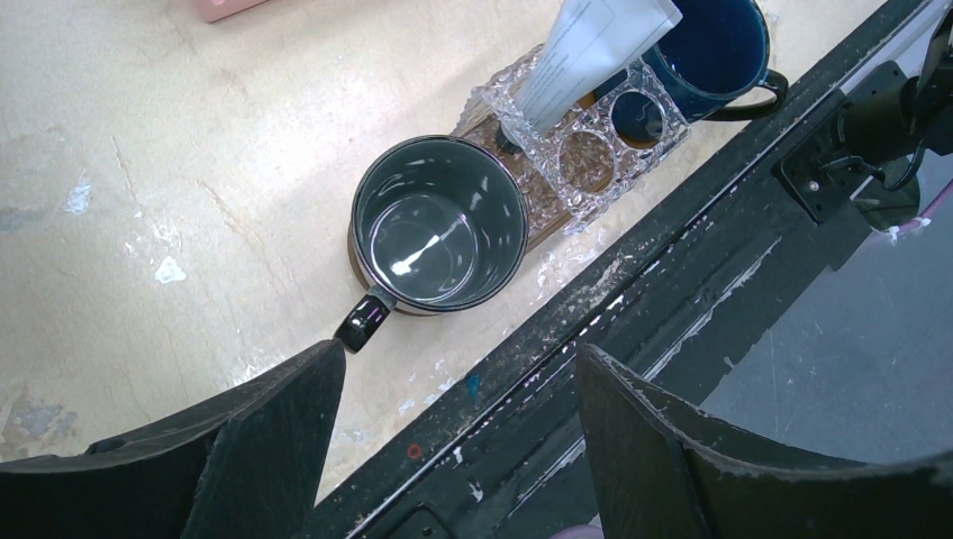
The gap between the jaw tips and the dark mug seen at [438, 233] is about 7 in.
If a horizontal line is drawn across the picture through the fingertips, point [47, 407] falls below it.
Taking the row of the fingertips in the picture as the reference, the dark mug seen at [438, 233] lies above it.
